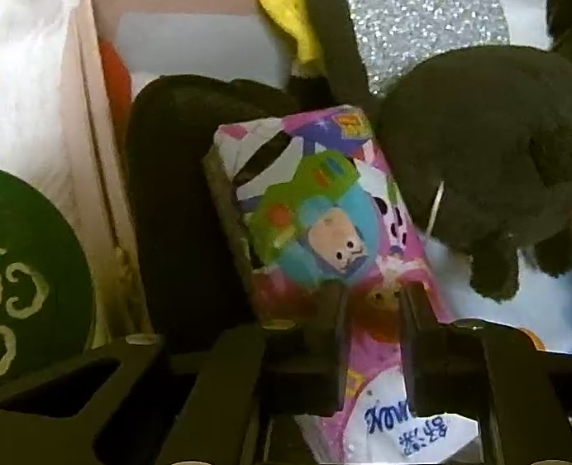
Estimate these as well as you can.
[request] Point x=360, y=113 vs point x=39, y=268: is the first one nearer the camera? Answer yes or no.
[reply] no
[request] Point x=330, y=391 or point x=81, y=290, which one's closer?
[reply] point x=330, y=391
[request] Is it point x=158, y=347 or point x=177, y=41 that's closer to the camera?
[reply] point x=158, y=347
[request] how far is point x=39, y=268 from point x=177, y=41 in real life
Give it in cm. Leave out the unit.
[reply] 12.9
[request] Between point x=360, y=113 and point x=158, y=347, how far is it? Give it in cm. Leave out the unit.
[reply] 12.6
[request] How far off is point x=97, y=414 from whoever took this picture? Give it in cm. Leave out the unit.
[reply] 7.6
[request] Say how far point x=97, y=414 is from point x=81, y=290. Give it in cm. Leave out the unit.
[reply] 6.6
